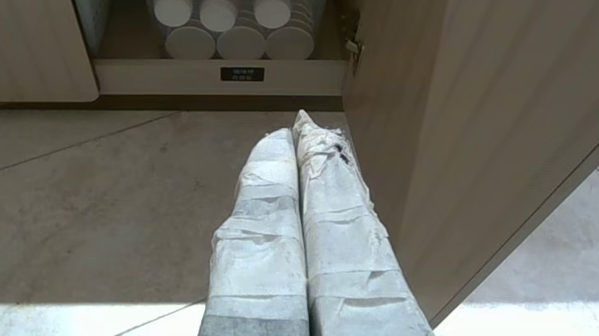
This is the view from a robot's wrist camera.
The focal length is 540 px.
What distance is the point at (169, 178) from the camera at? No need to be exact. Looking through the camera, the point at (169, 178) is about 86 cm away.
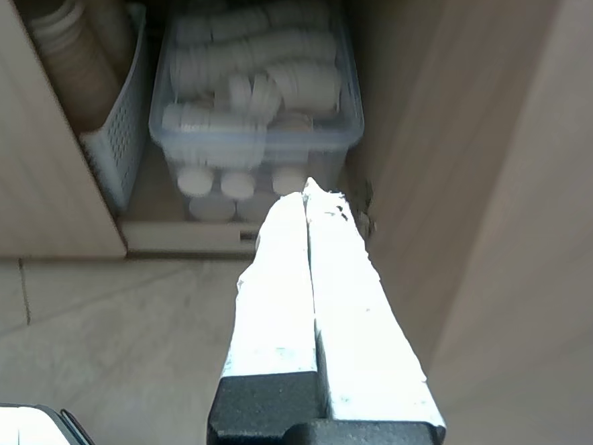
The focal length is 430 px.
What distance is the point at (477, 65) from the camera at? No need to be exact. Looking through the camera, the point at (477, 65) is about 38 cm away.
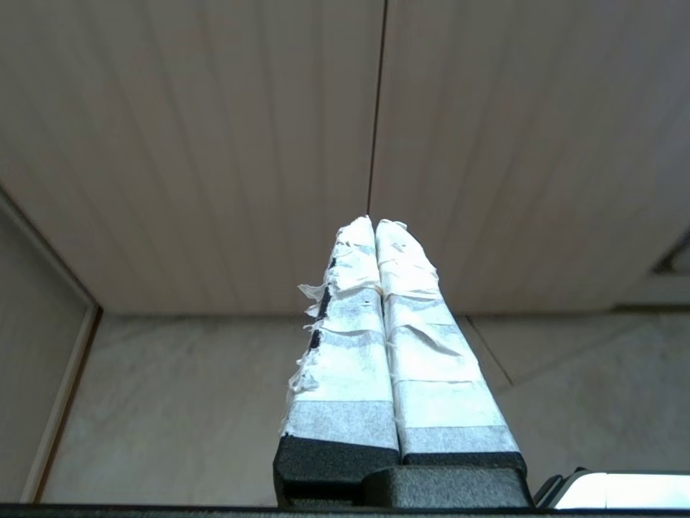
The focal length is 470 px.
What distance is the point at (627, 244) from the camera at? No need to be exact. Looking through the camera, the point at (627, 244) is about 65 cm away.
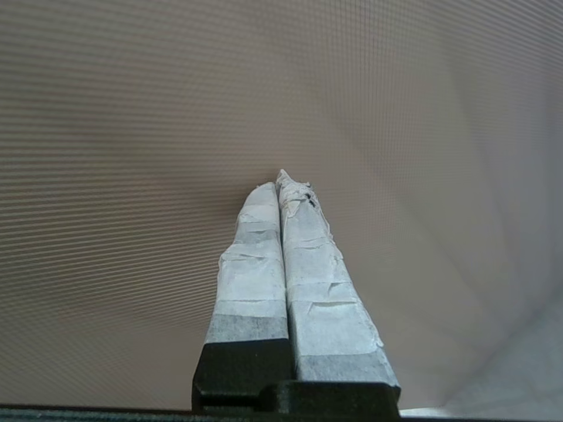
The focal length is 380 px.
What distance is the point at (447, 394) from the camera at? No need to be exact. Looking through the camera, the point at (447, 394) is about 67 cm away.
